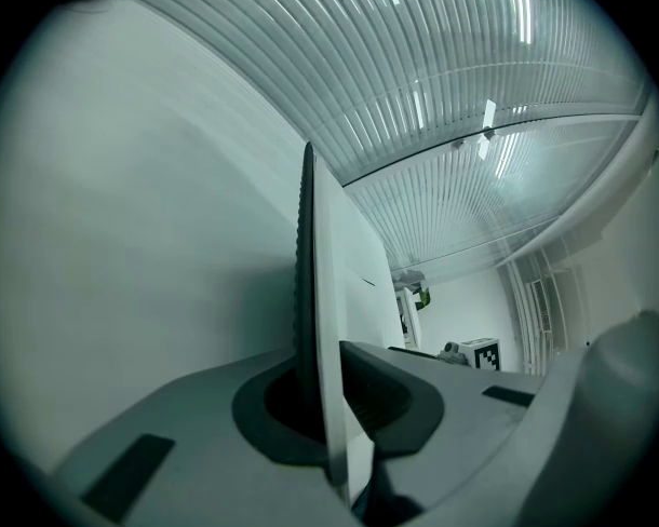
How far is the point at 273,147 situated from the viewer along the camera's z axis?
0.193 metres

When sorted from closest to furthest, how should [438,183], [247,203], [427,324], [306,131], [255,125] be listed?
[247,203]
[255,125]
[306,131]
[438,183]
[427,324]

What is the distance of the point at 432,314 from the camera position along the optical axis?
9.450 ft

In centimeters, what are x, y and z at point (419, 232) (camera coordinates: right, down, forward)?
(49.8, -17.2, 82.3)

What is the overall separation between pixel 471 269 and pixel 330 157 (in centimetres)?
310.0

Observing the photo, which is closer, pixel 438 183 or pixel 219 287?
pixel 219 287

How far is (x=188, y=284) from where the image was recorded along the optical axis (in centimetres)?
8.7

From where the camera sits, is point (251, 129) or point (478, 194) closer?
point (251, 129)

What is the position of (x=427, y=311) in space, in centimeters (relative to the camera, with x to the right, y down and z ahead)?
(197.7, 97.5, 292.4)

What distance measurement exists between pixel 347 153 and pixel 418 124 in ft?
0.611

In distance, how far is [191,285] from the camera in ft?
0.291

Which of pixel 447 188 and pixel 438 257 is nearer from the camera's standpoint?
pixel 447 188

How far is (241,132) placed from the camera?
0.480 ft

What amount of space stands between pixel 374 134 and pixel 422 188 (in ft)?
0.957

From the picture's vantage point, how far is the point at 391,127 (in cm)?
29.5

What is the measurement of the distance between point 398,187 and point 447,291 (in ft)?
10.806

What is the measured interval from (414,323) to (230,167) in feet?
5.427

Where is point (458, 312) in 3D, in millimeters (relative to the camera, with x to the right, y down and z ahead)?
(2612, 995, 2699)

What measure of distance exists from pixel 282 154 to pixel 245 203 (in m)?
0.123

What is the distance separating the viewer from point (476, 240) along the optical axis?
1061 mm

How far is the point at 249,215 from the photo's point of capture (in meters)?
0.141

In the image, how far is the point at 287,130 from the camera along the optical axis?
0.235 metres

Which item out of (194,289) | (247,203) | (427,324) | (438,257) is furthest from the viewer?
(427,324)
